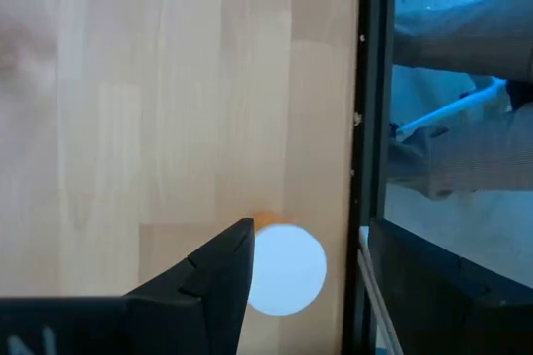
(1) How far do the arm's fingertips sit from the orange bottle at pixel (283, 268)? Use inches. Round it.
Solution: 2
